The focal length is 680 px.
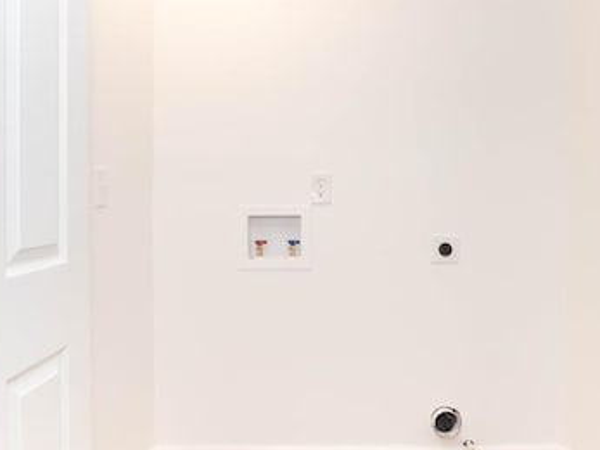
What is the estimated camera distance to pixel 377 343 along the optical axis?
2855mm

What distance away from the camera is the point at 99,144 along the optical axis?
2.30 m

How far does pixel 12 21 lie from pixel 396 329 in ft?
6.41

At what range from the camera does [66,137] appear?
1.59 m

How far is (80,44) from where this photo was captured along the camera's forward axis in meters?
1.66

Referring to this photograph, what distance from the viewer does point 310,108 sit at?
2.83 metres

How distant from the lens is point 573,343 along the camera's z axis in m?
2.70

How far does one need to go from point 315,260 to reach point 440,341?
622mm

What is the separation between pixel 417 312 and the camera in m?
2.83

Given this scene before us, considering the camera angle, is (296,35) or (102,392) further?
(296,35)

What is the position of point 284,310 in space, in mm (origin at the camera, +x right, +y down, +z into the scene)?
(-61, 357, 2889)

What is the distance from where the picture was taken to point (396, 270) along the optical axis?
2.84 metres

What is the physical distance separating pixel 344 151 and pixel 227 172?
19.6 inches

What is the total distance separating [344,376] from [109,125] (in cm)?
137

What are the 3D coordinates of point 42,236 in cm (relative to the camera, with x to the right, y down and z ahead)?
(-54, 2, 149)

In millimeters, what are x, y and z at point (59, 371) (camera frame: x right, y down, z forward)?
(-538, 328, 1606)

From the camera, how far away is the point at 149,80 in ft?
9.24

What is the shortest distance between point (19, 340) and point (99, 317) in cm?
93

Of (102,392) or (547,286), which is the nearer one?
(102,392)

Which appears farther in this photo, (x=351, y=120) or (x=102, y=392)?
(x=351, y=120)

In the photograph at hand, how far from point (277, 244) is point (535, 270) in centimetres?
109
